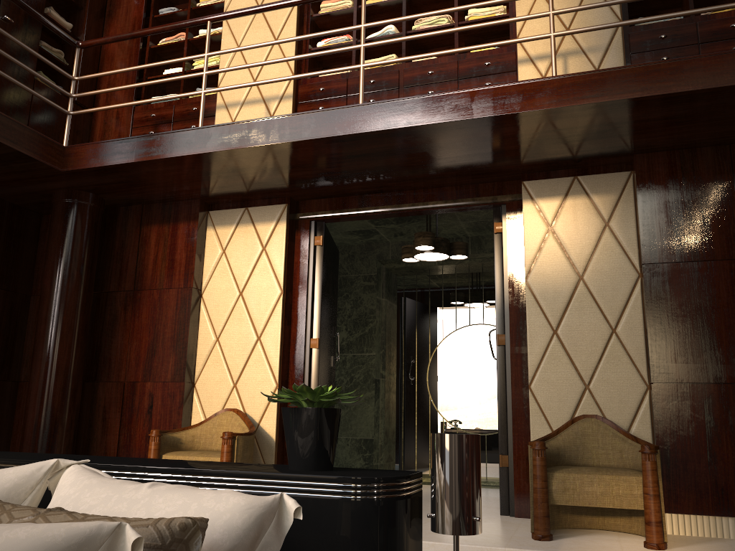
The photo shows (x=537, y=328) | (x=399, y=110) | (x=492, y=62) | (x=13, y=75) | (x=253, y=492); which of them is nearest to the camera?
(x=253, y=492)

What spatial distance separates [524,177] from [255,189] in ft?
5.50

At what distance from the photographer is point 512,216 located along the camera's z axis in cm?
380

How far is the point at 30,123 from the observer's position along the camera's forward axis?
440cm

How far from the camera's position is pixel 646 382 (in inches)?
128

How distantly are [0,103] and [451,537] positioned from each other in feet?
12.6

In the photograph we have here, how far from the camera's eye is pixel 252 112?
14.5 ft

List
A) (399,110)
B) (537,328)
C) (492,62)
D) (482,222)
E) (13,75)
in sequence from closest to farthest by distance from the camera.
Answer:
(399,110) < (537,328) < (492,62) < (13,75) < (482,222)

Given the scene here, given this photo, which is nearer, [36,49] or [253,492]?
[253,492]

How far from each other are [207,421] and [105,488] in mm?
2659

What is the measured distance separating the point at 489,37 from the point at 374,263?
2120 millimetres

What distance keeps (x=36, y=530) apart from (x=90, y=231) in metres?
3.64

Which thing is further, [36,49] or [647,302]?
[36,49]

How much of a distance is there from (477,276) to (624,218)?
7.29 ft

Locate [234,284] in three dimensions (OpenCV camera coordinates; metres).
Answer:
(-0.87, 0.06, 4.16)

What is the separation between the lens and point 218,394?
4019 millimetres

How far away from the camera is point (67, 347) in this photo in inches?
157

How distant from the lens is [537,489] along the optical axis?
9.30ft

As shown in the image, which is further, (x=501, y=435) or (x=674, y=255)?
(x=501, y=435)

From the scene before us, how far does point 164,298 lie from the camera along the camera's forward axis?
13.8 feet

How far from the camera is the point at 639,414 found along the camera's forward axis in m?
3.23

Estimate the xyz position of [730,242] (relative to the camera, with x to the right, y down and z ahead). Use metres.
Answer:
(1.81, -0.16, 3.18)

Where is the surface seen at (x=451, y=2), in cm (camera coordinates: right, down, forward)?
(58, -189, 440)
